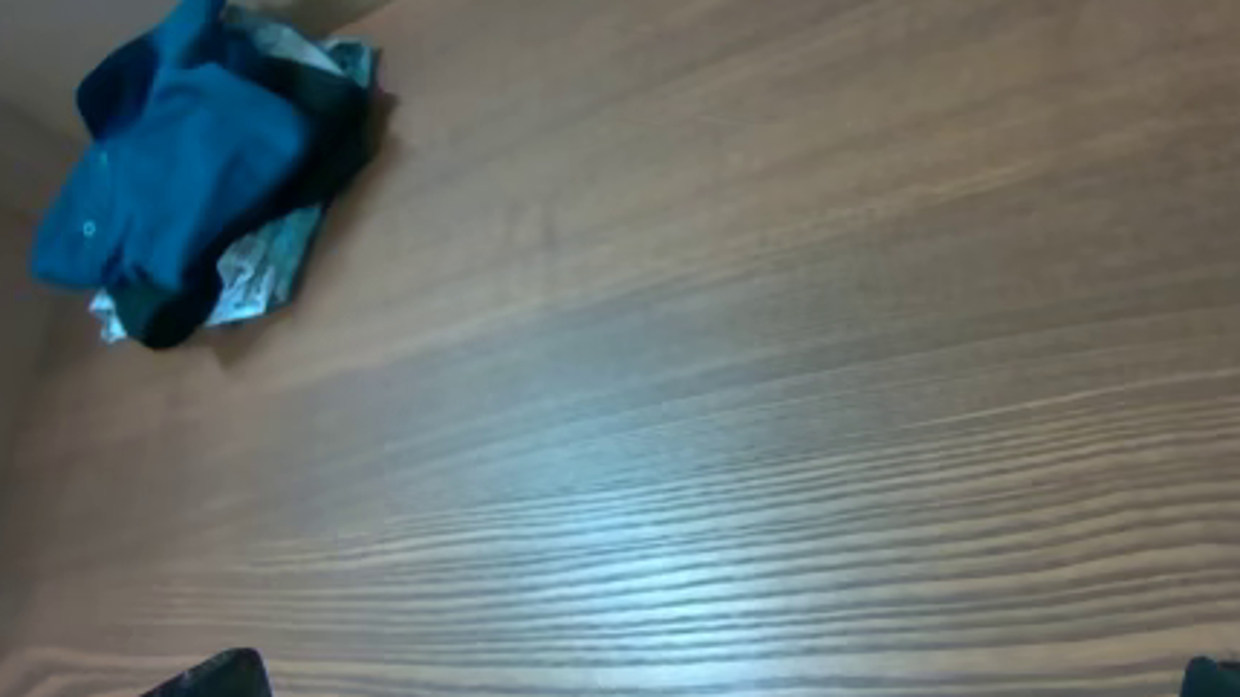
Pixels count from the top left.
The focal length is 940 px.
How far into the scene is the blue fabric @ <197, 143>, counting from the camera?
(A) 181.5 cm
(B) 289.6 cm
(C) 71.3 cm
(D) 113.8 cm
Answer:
C
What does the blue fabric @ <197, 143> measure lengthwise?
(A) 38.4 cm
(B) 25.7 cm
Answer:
B
